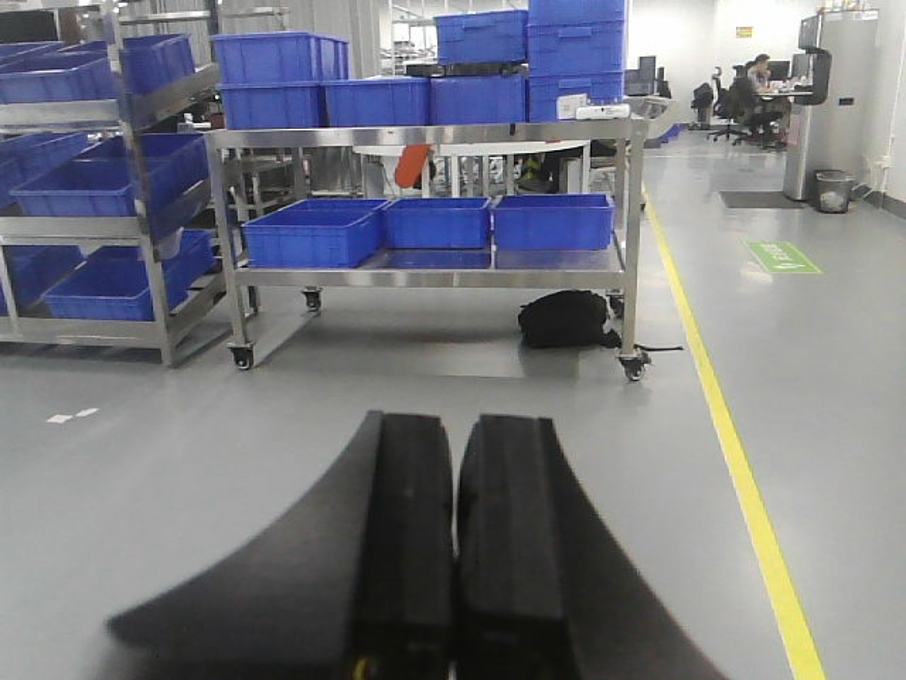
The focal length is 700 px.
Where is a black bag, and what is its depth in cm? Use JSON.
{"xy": [568, 318], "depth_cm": 259.8}
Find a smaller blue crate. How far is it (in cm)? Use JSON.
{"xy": [558, 220], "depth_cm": 240.3}
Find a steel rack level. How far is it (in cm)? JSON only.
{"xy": [612, 269], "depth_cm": 221.5}
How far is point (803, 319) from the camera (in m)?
2.97
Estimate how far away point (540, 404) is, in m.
2.25
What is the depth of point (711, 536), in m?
1.61
